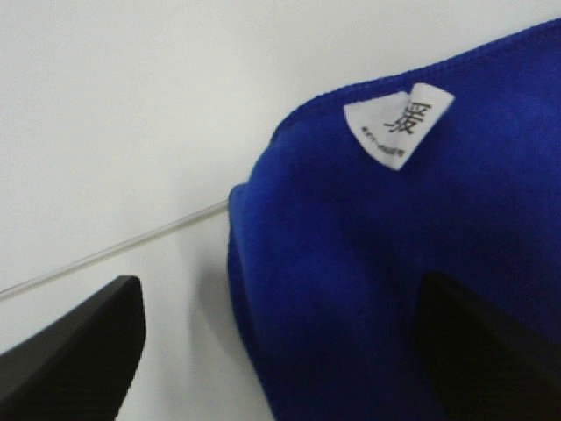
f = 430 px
Say the depth of the surface at (459, 153). Roughly is fine.
134 mm
Say the depth of the cloth at (368, 281). Roughly is fine.
134 mm
Say the depth of the surface at (152, 240). Roughly is fine.
181 mm
Say the depth of the surface at (370, 201). Roughly is fine.
139 mm
Say the depth of the surface at (233, 353). Roughly is fine.
157 mm
Say the depth of the surface at (105, 49). Roughly is fine.
223 mm
camera to the surface at (411, 302) distance pls
Roughly is fine.
130 mm
